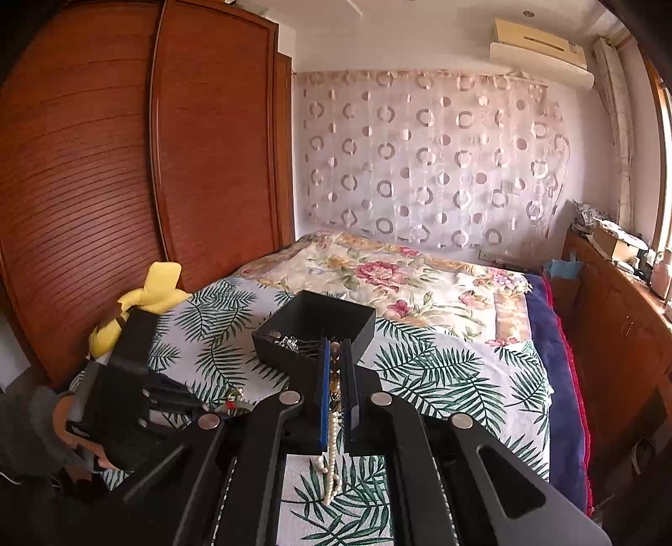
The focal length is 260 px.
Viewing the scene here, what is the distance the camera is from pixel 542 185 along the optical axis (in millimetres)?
1381

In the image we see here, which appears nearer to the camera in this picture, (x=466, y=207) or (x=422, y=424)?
(x=422, y=424)

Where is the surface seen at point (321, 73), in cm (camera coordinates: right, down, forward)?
(-12.1, -188.3, 175.8)

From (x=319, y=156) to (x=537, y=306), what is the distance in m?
2.06

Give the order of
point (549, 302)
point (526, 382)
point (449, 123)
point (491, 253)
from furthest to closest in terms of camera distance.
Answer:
point (491, 253) → point (449, 123) → point (549, 302) → point (526, 382)

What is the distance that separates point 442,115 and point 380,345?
195.4 centimetres

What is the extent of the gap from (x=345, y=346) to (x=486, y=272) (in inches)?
54.14

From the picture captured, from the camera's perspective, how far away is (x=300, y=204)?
2.44 metres

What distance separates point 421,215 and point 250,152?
142.1cm

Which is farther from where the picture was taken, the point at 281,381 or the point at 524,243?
the point at 524,243

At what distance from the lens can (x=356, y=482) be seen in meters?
0.20

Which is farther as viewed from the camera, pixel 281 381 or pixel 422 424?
pixel 281 381

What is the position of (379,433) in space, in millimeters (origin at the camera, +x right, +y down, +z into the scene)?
(14, 46, 69)

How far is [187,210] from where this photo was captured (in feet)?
3.02

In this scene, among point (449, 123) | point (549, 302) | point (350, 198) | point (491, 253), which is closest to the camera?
point (549, 302)

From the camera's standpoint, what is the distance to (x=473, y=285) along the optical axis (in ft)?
3.66

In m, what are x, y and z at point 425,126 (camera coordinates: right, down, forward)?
(0.703, -1.216, 1.653)

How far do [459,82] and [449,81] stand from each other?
8.1 cm

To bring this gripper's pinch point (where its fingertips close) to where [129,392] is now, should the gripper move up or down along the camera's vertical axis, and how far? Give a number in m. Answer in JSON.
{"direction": "down", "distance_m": 0.034}

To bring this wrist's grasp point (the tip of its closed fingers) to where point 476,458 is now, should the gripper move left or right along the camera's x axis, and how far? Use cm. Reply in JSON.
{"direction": "right", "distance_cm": 3.7}

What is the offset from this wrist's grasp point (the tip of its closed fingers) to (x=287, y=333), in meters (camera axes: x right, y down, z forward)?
(-0.075, 0.042, 0.264)

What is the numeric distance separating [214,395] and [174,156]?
0.93m

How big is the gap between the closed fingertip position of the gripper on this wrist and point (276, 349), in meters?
0.20

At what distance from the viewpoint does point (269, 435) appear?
0.203 ft

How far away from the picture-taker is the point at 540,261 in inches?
63.36

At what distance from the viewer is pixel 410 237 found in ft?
6.95

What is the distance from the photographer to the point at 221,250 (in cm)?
116.0
